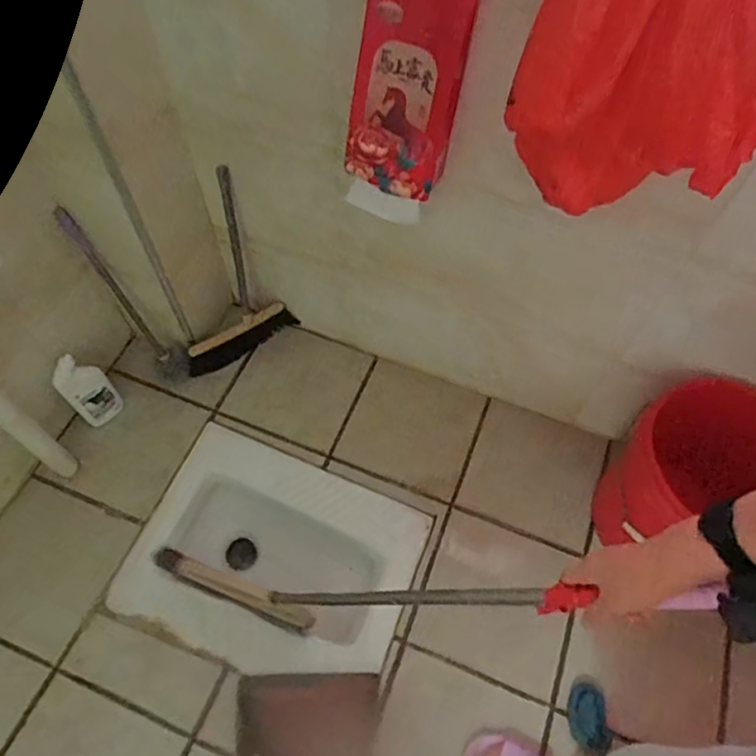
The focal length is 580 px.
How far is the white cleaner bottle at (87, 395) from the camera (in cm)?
129.0
